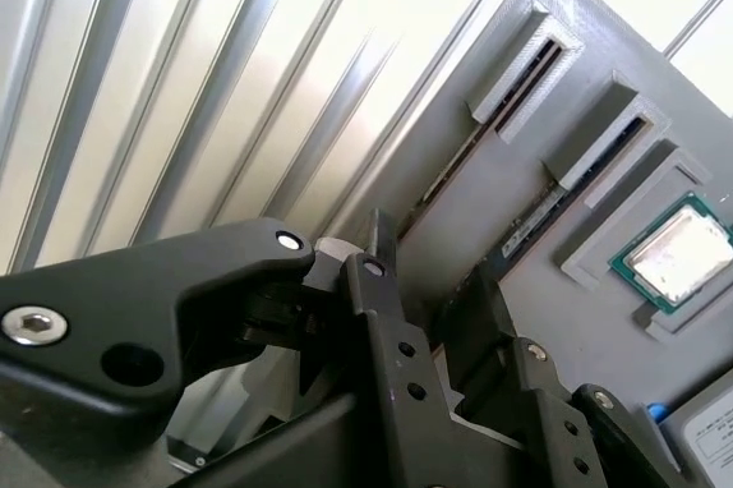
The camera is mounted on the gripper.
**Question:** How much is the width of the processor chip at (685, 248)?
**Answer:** 3.7 cm

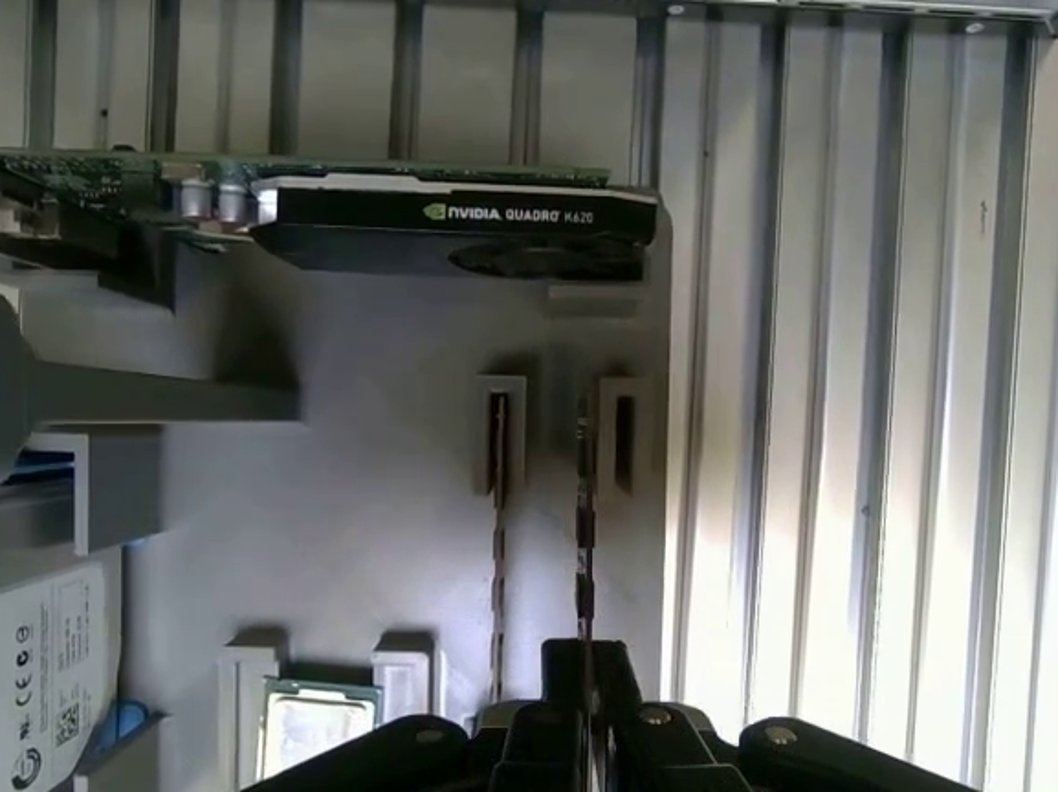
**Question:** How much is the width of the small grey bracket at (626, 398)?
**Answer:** 1.7 cm

